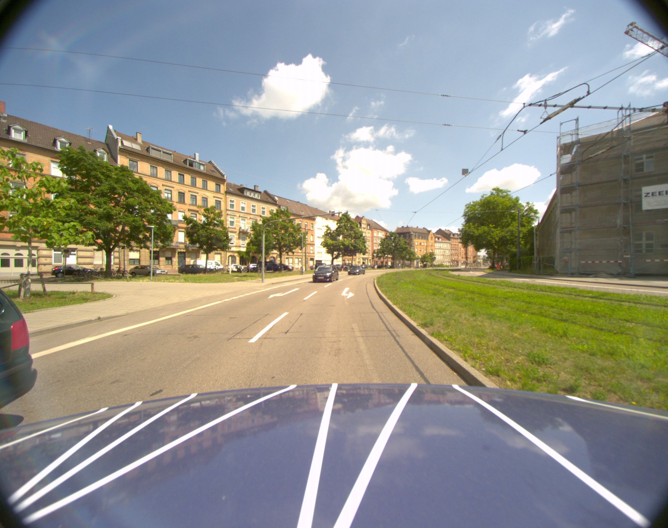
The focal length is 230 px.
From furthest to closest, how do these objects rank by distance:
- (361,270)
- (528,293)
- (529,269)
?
(361,270) → (529,269) → (528,293)

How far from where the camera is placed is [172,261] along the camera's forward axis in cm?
3989

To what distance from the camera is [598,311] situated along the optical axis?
6.96 metres

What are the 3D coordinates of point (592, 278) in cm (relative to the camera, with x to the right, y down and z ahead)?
(2174, 98, 1984)

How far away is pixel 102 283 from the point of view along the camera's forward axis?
18335 mm

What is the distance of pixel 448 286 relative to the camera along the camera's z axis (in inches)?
617

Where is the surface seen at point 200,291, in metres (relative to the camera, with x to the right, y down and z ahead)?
(-8.45, 1.55, 14.65)

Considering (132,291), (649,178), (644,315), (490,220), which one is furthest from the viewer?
(490,220)

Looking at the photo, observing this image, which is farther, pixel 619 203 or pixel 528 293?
pixel 619 203

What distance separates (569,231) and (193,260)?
2081 inches

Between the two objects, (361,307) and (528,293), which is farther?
(528,293)

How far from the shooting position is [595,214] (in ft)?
67.8

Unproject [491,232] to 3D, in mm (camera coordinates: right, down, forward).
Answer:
(29756, -6388, 44661)

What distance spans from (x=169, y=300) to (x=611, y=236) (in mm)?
34553

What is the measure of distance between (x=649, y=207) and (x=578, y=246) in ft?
18.2

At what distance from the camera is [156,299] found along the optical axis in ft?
37.9

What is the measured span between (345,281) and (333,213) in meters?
6.90

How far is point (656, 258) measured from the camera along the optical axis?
1956 centimetres

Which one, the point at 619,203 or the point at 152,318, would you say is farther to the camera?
the point at 619,203

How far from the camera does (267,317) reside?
25.0ft

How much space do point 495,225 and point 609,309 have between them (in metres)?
48.0

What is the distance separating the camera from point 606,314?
6.65 m

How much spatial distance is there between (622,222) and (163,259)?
186ft
